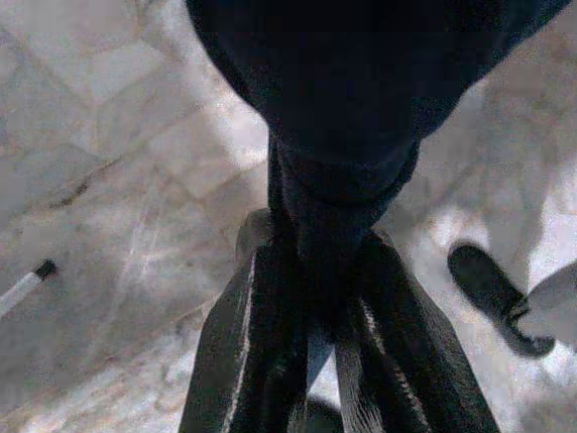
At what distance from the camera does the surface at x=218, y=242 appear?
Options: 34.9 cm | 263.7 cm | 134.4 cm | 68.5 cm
68.5 cm
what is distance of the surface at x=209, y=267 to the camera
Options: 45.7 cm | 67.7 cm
67.7 cm
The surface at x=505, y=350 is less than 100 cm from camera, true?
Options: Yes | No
Yes
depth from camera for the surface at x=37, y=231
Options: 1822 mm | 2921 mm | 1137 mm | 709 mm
709 mm
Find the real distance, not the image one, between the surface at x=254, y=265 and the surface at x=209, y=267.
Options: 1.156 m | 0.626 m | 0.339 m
0.626 m
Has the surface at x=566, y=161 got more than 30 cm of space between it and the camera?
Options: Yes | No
Yes
